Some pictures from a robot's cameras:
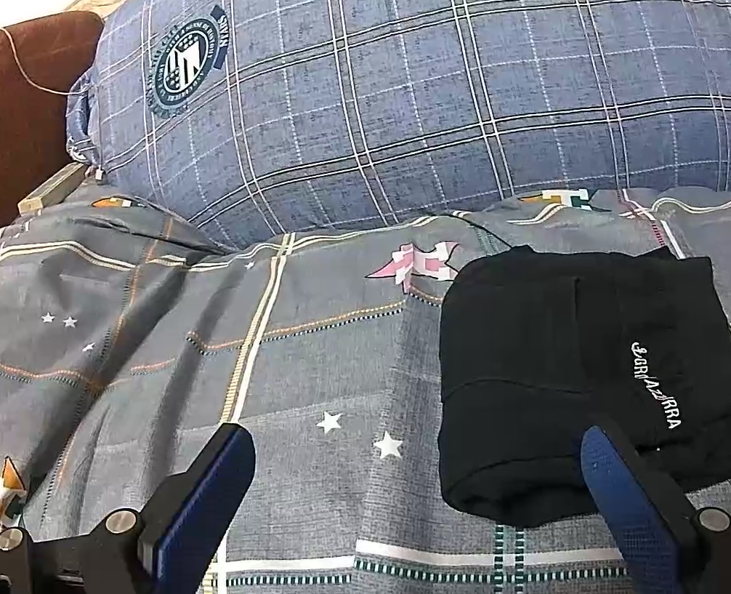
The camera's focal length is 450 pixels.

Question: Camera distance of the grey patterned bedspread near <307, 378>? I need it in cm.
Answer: 32.2

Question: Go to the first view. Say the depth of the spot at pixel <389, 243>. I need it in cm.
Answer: 46.6

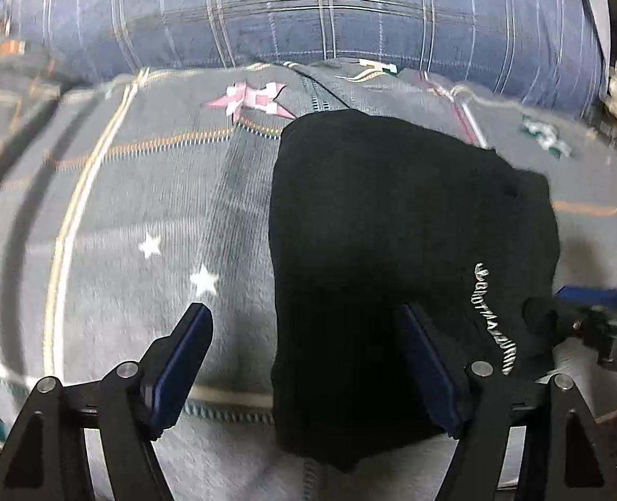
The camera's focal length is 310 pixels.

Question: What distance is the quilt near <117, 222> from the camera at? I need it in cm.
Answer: 19.2

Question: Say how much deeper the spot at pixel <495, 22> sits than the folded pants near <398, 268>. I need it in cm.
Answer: 19.6

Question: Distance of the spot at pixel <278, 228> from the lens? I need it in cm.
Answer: 13.6

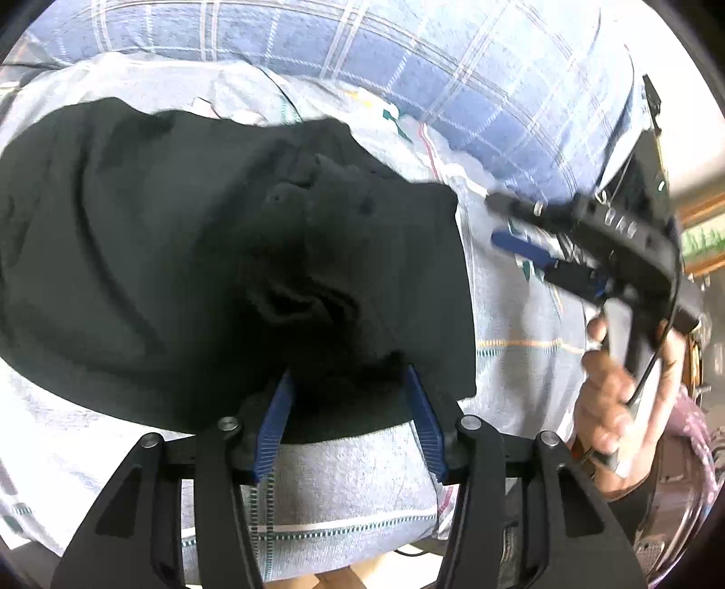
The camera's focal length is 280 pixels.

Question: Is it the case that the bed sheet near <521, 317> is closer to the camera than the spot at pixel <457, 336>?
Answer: no

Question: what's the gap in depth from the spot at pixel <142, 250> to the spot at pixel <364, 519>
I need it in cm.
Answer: 4.4

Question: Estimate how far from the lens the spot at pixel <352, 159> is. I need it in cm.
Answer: 18.9

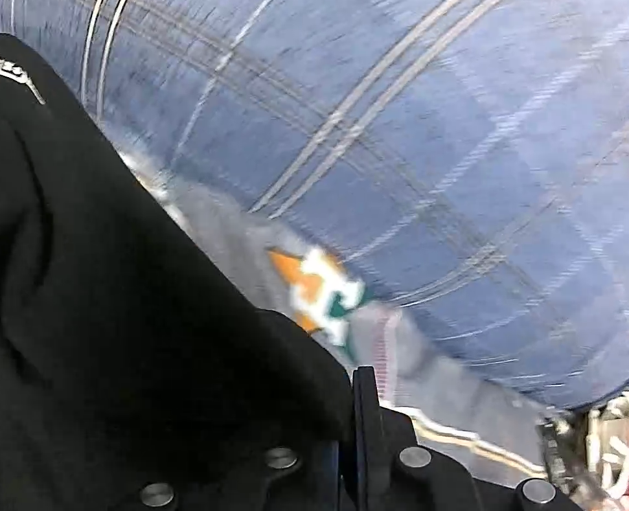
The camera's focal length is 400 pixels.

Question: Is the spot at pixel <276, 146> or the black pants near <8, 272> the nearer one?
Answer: black pants near <8, 272>

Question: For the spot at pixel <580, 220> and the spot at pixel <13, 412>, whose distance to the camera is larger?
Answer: spot at pixel <580, 220>

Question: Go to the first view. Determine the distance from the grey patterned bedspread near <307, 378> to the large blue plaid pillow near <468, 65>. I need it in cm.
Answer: 39.9

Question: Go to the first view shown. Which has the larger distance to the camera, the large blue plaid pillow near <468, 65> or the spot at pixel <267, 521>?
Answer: large blue plaid pillow near <468, 65>

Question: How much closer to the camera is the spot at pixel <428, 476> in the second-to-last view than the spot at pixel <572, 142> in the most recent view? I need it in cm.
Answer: 6.8

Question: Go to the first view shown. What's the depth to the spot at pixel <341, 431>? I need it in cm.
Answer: 27.1

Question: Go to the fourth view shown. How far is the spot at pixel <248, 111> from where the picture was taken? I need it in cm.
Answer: 24.6

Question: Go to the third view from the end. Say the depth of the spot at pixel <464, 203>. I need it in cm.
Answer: 14.7

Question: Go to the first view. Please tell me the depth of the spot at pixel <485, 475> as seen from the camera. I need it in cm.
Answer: 17.0

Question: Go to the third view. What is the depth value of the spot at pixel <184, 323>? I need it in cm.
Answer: 12.0

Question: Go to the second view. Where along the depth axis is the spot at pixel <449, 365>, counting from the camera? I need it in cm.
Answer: 7.6

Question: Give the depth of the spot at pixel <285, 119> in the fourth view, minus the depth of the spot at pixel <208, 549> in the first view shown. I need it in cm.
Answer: 17.0

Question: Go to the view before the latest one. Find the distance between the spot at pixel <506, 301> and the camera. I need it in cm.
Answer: 26.7

